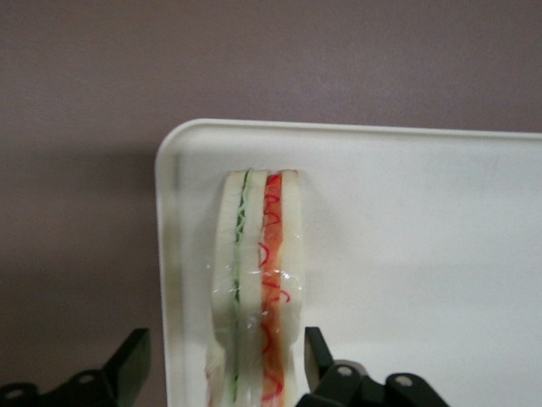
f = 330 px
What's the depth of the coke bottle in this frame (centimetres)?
not in the image
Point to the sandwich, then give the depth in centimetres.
x=254, y=287, 16.0cm
